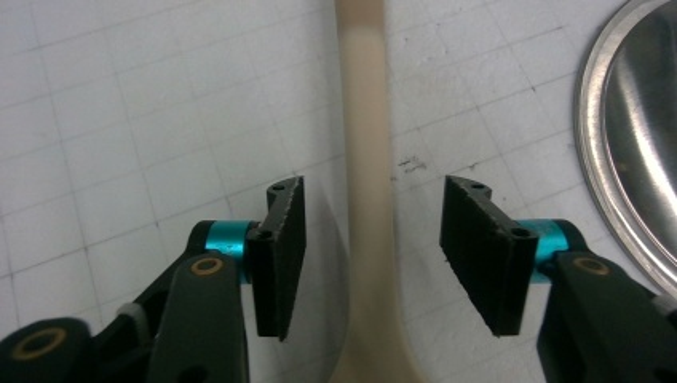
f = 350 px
Say the depth of the point at (x=187, y=262). Report lengths in cm. Answer: 6.4
Which of these is closer to the viewer: the point at (x=344, y=236) or the point at (x=230, y=256)? Answer: point at (x=230, y=256)
From this vantage point, how far off is the point at (x=398, y=67)? Report lengths in cm. Answer: 12.9
Estimate depth: the point at (x=259, y=71). Report lengths in cm. Answer: 12.8
What depth does the camera see the point at (x=427, y=56) at? Report lengths in cm. Answer: 13.1
Work out how far the point at (x=379, y=206) is from the camera's viewpoint. Report lengths in cm. Answer: 10.5
